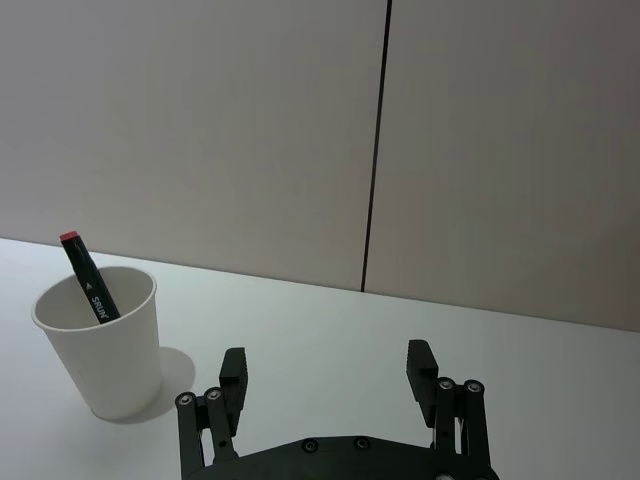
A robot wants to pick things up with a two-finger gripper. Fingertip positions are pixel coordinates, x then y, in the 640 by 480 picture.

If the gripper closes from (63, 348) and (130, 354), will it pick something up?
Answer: No

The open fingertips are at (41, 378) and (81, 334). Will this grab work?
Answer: Yes

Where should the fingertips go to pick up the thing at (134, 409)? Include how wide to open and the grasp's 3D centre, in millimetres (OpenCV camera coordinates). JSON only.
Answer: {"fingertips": [[9, 324], [99, 259]], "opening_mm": 90, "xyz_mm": [-210, 39, 318]}

